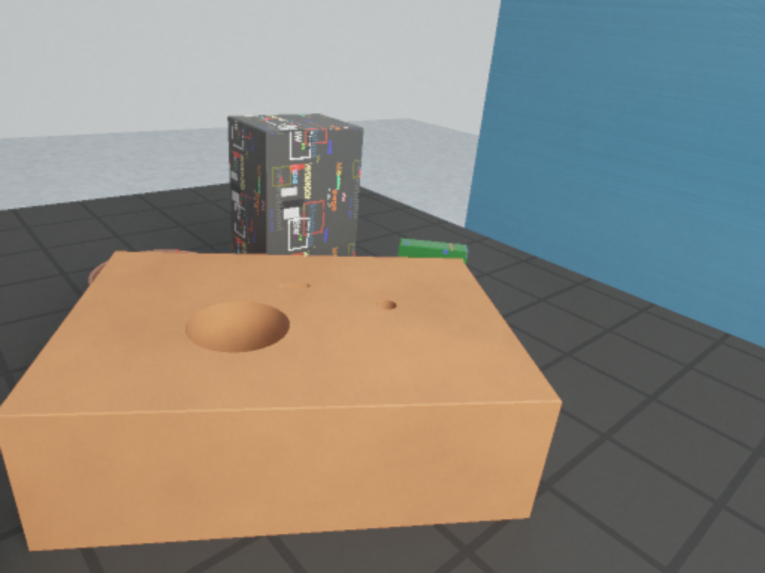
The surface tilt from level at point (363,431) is 90°.
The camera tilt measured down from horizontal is 26°.
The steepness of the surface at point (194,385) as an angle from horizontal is 0°.
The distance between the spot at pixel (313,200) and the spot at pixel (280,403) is 169 millimetres.
